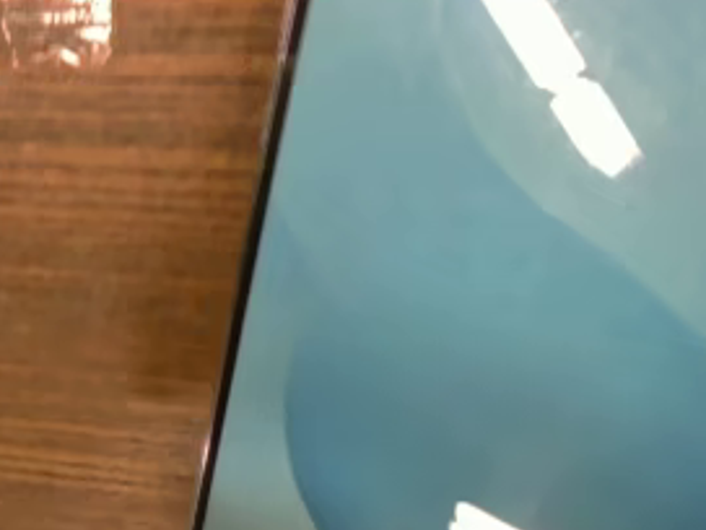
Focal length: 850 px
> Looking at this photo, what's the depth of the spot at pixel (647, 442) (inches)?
3.4 in
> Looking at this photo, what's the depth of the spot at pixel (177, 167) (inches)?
4.0 in
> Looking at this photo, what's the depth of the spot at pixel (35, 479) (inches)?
4.9 in
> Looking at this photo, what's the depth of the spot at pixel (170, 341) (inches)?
4.4 in
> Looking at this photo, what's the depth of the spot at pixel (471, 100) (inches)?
3.5 in
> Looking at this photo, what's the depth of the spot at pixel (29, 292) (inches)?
4.4 in
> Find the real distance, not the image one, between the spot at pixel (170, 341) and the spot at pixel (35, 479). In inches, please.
1.4 in
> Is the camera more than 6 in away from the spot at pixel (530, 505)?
no
